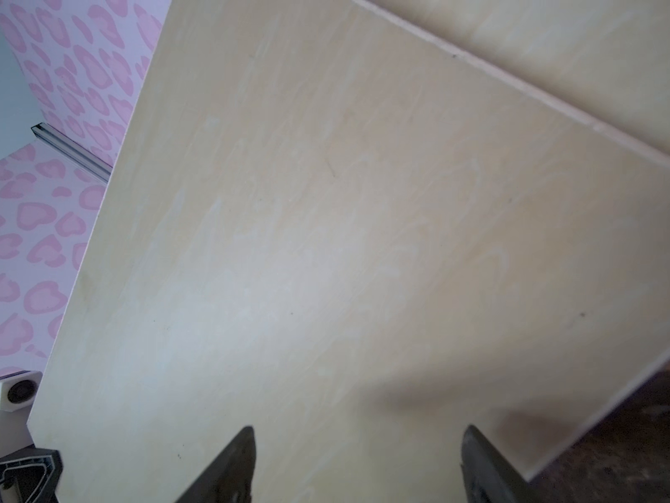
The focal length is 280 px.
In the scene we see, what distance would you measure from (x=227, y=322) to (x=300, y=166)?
96 millimetres

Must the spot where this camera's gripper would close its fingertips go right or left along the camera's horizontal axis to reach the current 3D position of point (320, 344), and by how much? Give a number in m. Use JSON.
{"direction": "left", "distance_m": 0.019}

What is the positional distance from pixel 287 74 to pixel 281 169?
43 mm

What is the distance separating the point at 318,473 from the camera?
5.75 inches

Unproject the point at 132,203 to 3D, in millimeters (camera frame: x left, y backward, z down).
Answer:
(142, -210, -32)

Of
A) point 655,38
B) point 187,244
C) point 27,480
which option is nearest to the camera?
point 655,38

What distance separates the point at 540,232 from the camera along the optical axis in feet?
0.29

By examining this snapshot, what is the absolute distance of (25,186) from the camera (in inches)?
30.73

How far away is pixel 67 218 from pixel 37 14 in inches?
16.31

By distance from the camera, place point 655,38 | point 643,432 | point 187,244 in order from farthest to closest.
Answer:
point 187,244, point 643,432, point 655,38

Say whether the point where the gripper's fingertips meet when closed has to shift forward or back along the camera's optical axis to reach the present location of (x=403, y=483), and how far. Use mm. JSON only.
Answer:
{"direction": "forward", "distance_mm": 31}

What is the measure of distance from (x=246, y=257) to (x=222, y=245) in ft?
0.06

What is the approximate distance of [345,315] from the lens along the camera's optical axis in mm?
133

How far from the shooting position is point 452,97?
104 mm

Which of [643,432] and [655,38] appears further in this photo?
[643,432]

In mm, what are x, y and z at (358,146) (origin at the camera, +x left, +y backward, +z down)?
(-11, -126, -44)

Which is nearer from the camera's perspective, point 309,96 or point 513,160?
point 513,160

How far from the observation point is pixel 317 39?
12.9 centimetres

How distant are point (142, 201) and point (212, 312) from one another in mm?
92

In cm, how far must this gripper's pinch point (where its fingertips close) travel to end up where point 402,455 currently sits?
4.9

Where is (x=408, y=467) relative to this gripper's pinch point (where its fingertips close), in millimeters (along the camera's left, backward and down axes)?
(-21, -29, 38)

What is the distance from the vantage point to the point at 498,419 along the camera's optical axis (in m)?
0.10

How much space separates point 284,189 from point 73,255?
34.44 inches

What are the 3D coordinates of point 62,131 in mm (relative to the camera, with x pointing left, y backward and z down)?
(763, -852, -314)

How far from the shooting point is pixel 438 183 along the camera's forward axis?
0.11 meters

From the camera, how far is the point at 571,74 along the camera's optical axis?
0.09m

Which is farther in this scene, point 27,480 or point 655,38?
point 27,480
